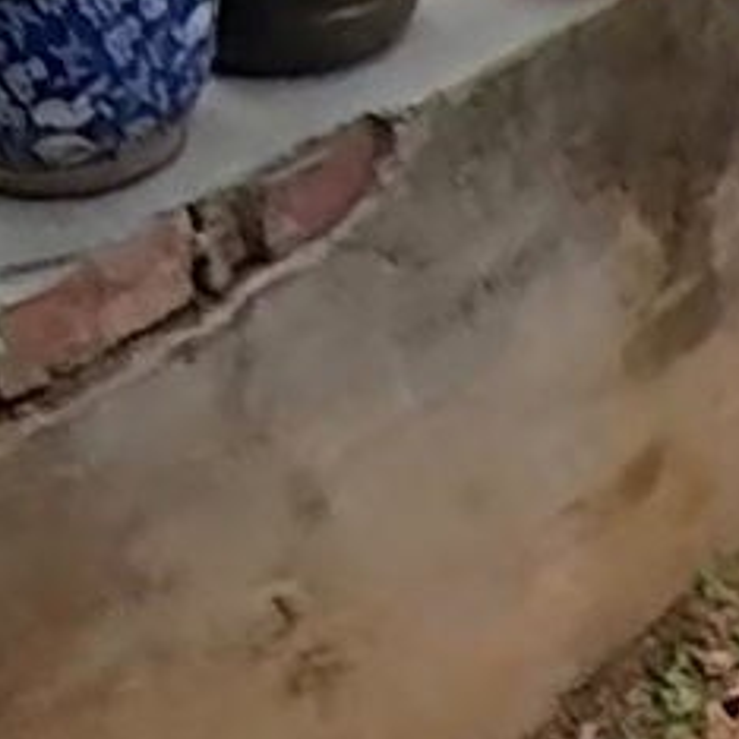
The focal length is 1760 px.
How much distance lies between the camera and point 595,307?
1.226 metres

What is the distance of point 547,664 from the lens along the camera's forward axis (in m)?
1.402

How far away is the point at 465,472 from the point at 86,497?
34.6cm

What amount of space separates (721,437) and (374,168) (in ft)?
1.840

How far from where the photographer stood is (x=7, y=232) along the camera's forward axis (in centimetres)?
88.8

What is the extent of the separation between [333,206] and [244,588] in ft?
0.786

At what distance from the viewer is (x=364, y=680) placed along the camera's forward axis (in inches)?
47.36

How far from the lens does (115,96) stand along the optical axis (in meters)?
0.861

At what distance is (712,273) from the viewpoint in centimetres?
132.2

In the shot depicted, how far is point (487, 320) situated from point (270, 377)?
0.199 meters

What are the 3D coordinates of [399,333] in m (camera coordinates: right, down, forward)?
(0.018, -0.022, 1.059)

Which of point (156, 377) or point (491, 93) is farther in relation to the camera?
point (491, 93)

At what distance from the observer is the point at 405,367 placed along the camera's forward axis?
3.536 ft

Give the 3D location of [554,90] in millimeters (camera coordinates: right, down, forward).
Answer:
(112, -170, 1066)

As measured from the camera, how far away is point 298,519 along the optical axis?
3.472ft

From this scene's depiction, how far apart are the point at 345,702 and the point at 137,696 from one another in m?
0.239

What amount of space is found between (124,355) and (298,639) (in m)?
0.277

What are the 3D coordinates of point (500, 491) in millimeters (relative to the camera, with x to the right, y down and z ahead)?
(92, 86, 1231)

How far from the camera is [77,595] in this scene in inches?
36.97
